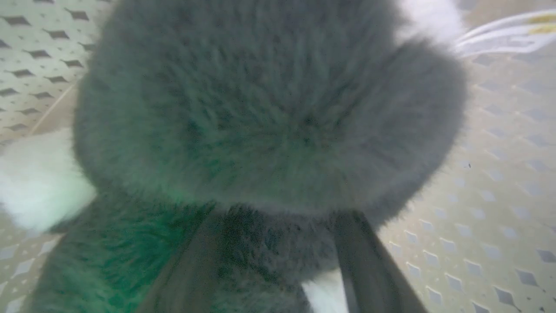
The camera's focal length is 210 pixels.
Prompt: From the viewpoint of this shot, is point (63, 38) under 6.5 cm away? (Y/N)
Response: N.

